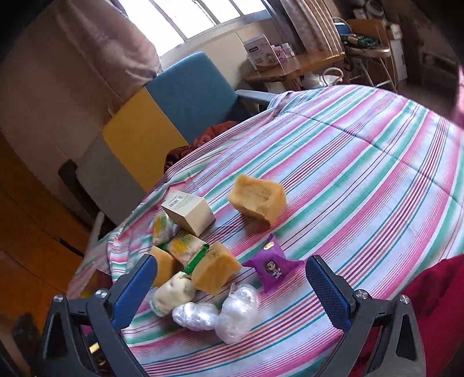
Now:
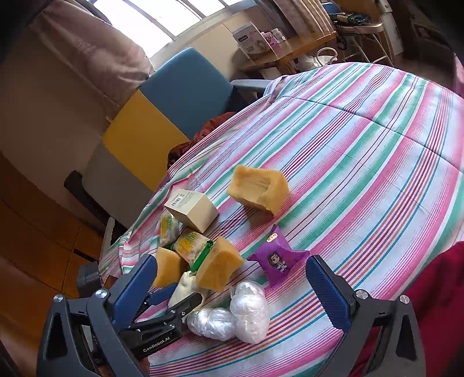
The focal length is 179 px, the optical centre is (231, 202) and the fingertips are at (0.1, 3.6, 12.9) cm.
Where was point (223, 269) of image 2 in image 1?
[221, 272]
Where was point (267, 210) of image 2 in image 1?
[265, 220]
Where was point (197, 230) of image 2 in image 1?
[193, 233]
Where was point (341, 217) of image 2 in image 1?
[335, 231]
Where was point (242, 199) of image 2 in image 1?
[241, 206]
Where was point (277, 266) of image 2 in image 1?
[273, 273]
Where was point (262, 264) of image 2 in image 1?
[257, 270]
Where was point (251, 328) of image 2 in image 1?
[242, 331]
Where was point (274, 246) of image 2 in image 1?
[271, 254]
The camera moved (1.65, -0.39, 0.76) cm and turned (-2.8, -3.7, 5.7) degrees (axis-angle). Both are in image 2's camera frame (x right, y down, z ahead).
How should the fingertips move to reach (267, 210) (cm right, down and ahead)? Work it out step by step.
Match in image 1: (265, 220)
Lens distortion: small
Corrected for the turn = (265, 220) rotated by (2.8, 3.7, -5.7) degrees = (278, 207)
Parallax in x = 278 − 267 = 11 px
Pixels from centre = 278 − 231 = 47 px
Depth = (focal length × move right − pixels from centre × move ahead) / parallax = (179 × 1.65 − 47 × 0.76) / 11 = (295.35 − 35.72) / 11 = 259.63 / 11 = 23.6 cm
Right of the camera = (x − centre x) × depth / focal length = (267 − 231) × 23.6 / 179 = 4.7 cm
Down from the camera = (y − centre y) × depth / focal length = (210 − 202) × 23.6 / 179 = 1.1 cm
From the fingertips = (right, down, depth) − fingertips = (4.7, 1.1, 23.6) − (0.1, 3.6, 12.9) = (4.6, -2.5, 10.7) cm
Between the fingers? no
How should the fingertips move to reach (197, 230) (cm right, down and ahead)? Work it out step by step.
Match in image 1: (193, 233)
Lens distortion: too large to triangulate
Depth ≈ 31.3 cm
Right of the camera = (x − centre x) × depth / focal length = (197 − 231) × 31.3 / 179 = -5.9 cm
Down from the camera = (y − centre y) × depth / focal length = (230 − 202) × 31.3 / 179 = 4.9 cm
From the fingertips = (right, down, depth) − fingertips = (-5.9, 4.9, 31.3) − (0.1, 3.6, 12.9) = (-6.0, 1.3, 18.4) cm
Between the fingers? no
